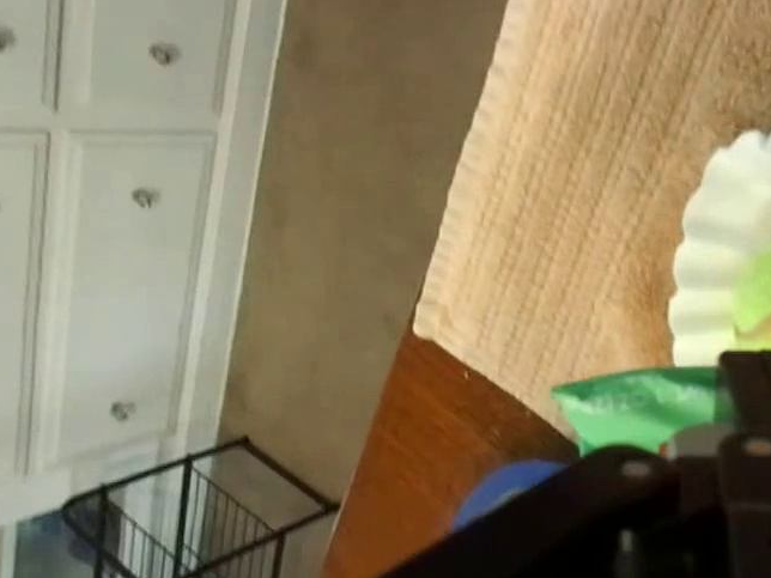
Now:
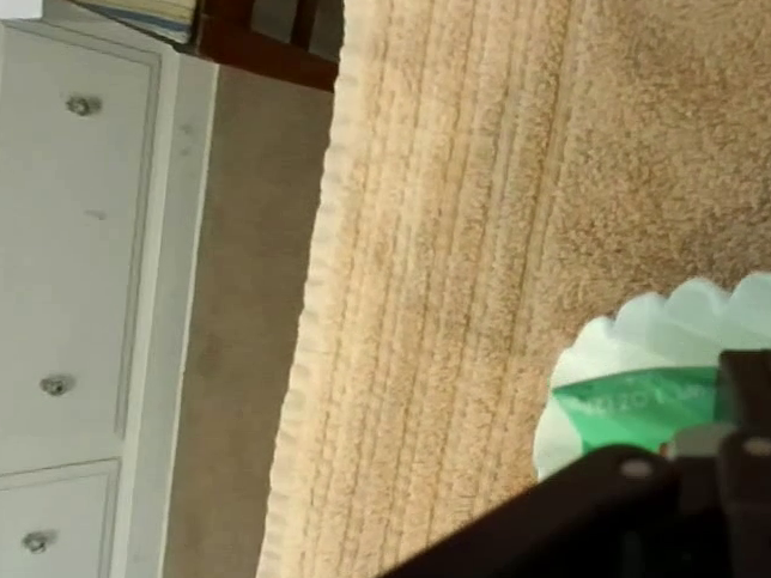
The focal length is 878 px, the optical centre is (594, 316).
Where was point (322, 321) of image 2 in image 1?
[508, 77]
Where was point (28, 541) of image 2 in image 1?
[137, 196]
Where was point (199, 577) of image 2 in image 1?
[280, 253]
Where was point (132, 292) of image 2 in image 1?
out of view
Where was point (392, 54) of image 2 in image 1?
out of view
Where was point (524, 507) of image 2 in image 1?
on the gripper
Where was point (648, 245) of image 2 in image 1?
out of view
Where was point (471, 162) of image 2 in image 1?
out of view
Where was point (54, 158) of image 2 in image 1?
out of view
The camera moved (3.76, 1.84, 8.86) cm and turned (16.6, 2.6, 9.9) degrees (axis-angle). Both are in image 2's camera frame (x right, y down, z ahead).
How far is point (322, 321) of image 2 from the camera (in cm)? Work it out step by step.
Same point in image 1: (508, 77)
Lens distortion: small
Without the rotation = (508, 77) rotated by (-16.6, -2.6, -9.9) degrees = (454, 356)
Parallax in x = 454 - 322 = 132 px
Pixels from centre = 454 - 594 = -140 px
Depth = (focal length * move right - pixels from centre * move ahead) / parallax = (878 * 3.76 - (-140) * 8.86) / 132 = (3301.28 - (-1240.4)) / 132 = 4541.68 / 132 = 34.4 cm
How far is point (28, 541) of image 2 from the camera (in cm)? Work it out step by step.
Same point in image 1: (137, 196)
Lens distortion: small
Without the rotation = (137, 196) rotated by (-16.6, -2.6, -9.9) degrees = (85, 539)
Parallax in x = 85 - 28 = 57 px
Pixels from centre = 85 - 594 = -509 px
Depth = (focal length * move right - pixels from centre * move ahead) / parallax = (878 * 3.76 - (-509) * 8.86) / 57 = (3301.28 - (-4509.74)) / 57 = 7811.02 / 57 = 137.0 cm
